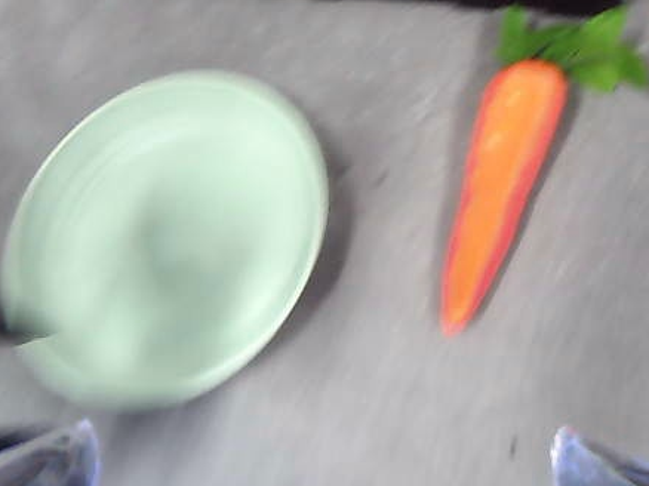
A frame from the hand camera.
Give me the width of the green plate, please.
8.9 inches
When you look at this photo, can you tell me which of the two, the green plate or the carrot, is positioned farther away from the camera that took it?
The green plate
